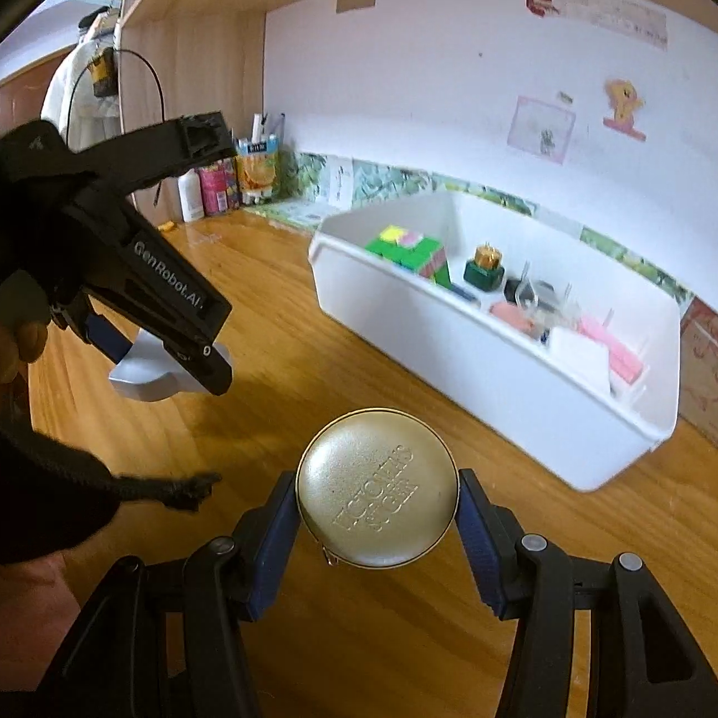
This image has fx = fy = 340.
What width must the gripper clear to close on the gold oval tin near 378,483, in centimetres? 5 cm.
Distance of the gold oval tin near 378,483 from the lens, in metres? 0.10 m.
